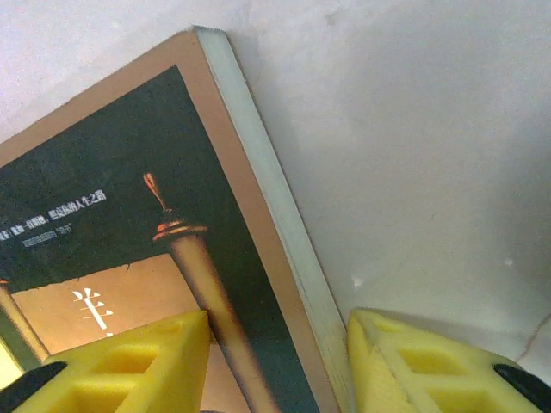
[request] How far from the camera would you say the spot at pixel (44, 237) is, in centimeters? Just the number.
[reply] 10.0
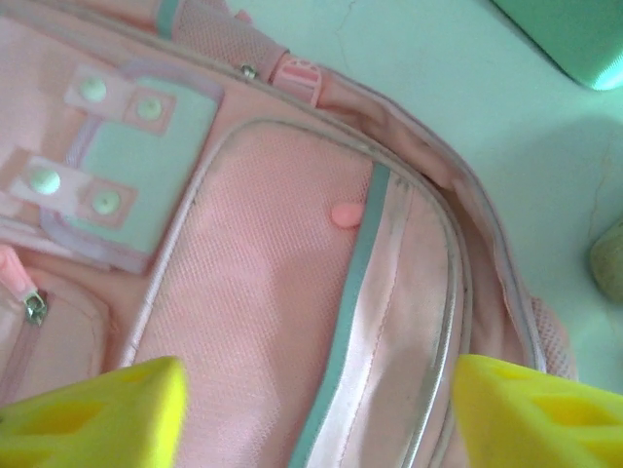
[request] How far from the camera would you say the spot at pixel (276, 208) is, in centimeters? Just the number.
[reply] 20.5
